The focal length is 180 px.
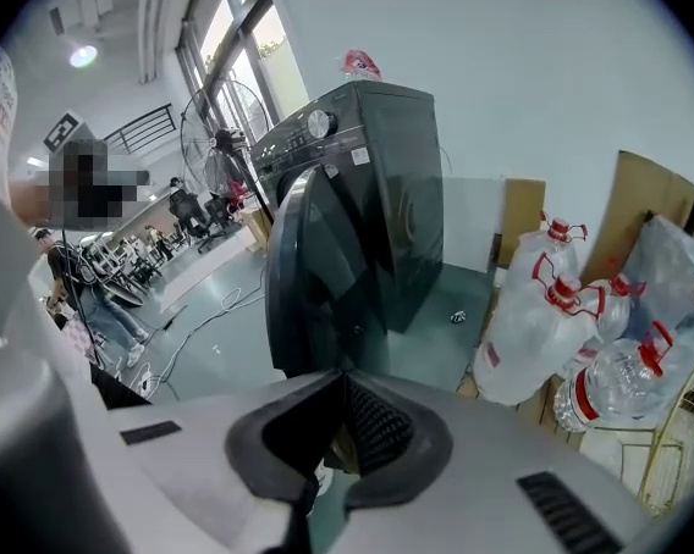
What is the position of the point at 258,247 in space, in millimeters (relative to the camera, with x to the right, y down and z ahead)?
(-1076, -364, 2099)

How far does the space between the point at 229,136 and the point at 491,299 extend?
5.724ft

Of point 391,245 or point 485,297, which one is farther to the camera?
point 485,297

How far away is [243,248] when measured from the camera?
7.403ft

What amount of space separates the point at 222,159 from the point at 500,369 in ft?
12.803

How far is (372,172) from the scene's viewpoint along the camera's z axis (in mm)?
360

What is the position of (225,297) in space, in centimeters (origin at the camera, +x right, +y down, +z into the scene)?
(-107.2, 17.8, 145.1)

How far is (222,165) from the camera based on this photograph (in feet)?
8.000

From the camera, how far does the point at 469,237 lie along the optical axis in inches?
30.99

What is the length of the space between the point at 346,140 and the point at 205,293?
1973 millimetres

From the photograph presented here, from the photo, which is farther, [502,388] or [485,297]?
[485,297]

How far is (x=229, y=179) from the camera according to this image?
258.2cm

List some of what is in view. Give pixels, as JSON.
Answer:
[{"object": "door", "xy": [313, 277]}]

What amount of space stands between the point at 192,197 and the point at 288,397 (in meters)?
3.665

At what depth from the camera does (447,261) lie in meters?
0.952

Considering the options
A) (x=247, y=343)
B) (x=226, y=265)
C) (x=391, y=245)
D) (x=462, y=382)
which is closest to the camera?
(x=391, y=245)

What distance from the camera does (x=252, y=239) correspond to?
2.411 meters

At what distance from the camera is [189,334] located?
116.6cm
